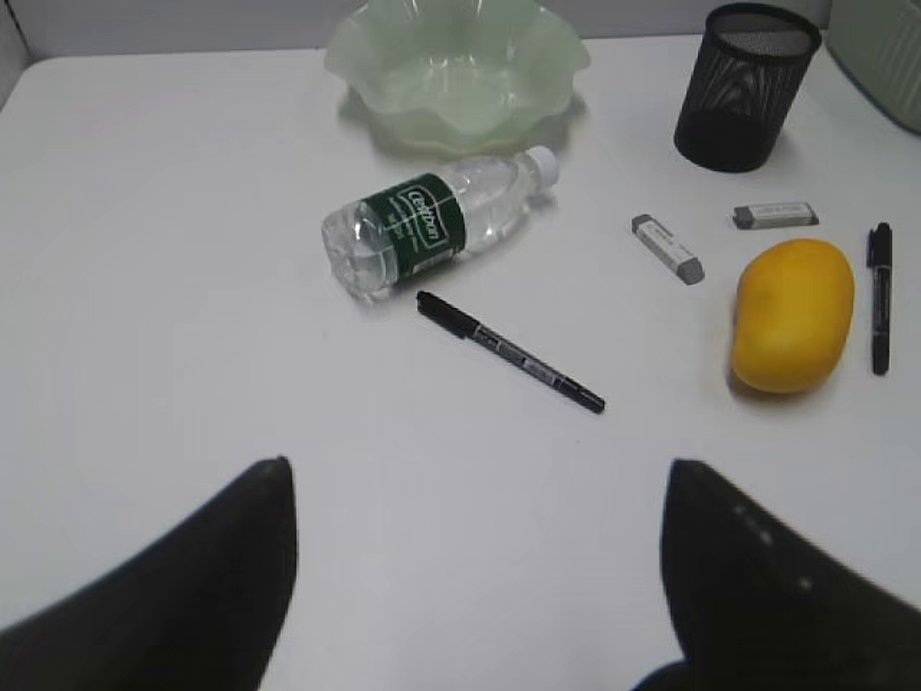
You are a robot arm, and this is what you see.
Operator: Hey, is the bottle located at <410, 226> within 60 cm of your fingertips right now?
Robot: Yes.
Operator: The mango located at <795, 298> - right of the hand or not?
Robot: Yes.
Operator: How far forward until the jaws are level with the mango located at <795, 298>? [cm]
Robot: 28.3 cm.
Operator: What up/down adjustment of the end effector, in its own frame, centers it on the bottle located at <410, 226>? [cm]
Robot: 3.2 cm down.
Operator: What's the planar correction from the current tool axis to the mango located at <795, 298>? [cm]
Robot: 18.6 cm right and 6.1 cm down.
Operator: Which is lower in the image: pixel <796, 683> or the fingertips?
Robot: Pixel <796, 683>.
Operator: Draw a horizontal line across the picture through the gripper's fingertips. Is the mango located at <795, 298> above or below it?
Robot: Above.
